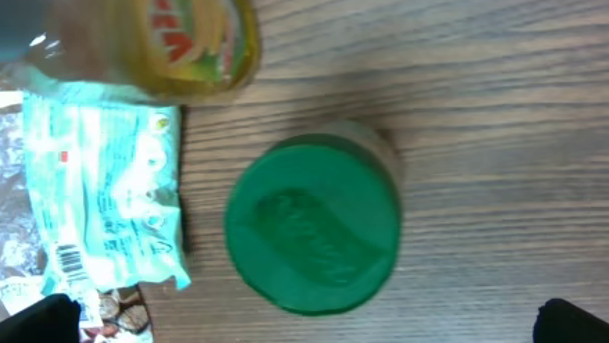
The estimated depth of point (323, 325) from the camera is 0.263 m.
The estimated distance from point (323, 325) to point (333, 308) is 0.104 m.
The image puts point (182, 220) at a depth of 0.268 m.
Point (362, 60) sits 0.228 m from the camera.
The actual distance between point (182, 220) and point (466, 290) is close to 0.165 m.
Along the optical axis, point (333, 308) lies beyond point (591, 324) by 0.089 m.
